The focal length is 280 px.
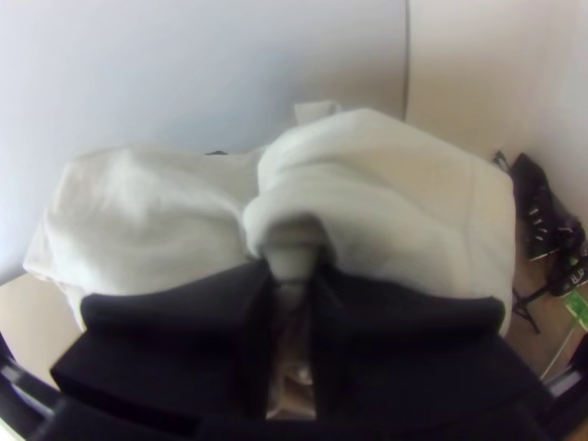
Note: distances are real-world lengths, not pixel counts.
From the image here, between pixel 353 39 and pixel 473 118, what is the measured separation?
0.50 metres

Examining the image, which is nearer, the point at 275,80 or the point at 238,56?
the point at 238,56

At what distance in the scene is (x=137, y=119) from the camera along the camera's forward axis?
36.6 centimetres

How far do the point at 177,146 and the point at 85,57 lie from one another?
0.22m

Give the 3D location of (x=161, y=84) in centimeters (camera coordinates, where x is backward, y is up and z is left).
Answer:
(-33.9, 19.2, 19.5)

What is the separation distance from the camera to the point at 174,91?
1.168 ft

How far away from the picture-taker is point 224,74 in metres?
0.36

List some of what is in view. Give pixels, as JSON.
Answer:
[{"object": "white cloth", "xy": [385, 180]}]

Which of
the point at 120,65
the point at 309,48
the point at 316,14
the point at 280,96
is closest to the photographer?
the point at 120,65

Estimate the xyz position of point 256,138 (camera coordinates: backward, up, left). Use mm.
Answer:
(-480, 145, 66)

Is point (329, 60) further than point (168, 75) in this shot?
Yes

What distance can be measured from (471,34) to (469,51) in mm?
45

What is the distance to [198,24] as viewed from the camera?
0.29 metres

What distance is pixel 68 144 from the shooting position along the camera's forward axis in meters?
0.34

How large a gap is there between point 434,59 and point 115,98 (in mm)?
591

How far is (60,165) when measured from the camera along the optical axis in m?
0.36

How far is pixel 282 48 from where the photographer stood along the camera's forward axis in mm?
360

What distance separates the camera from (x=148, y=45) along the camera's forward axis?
0.934 ft
